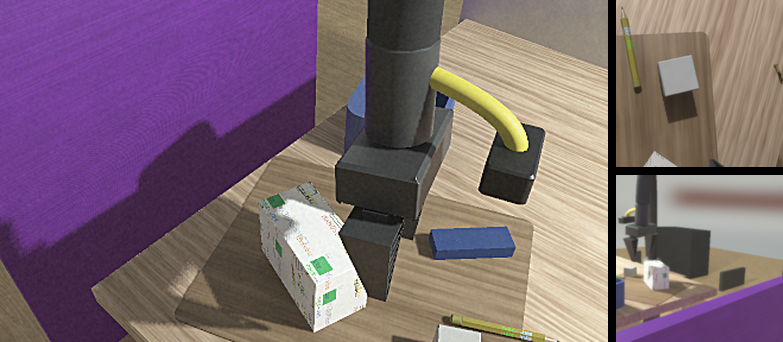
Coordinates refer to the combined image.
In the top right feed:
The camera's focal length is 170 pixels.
Of the cube at (678, 76) and the spot at (661, 110), which has the smaller depth? cube at (678, 76)
Estimate the camera's range to the bolt at (779, 72). (in centimetres) Leave out the unit. 24.2
Is the pencil at (630, 50) less than 10 centimeters out from the lens? nope
closer one? the spot at (671, 91) / the spot at (669, 30) spot at (671, 91)
Estimate the distance between the camera and the spot at (699, 24). (in centimetres) Leave out the unit. 21.7
How far from the camera would you say the spot at (698, 76) is (centimetres)? Leave out the unit. 21.4
How far does the spot at (727, 127) lie from the point of view of this shot (centimetres)? Leave out the unit. 22.6
